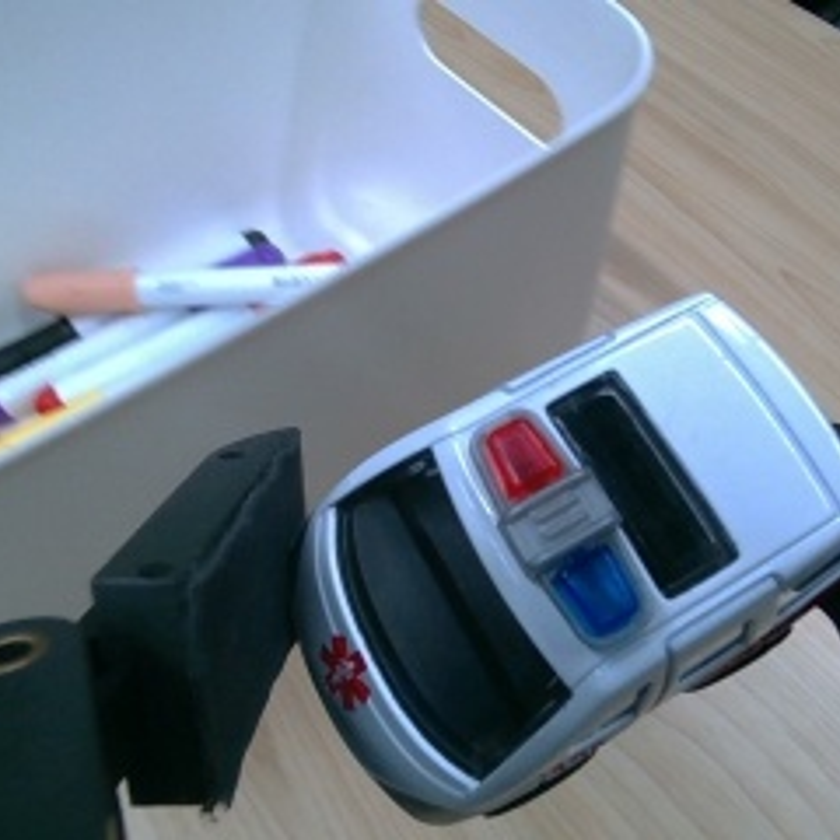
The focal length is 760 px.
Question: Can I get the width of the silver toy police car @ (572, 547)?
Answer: 3.7 centimetres

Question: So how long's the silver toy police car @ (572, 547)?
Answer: 6.2 centimetres

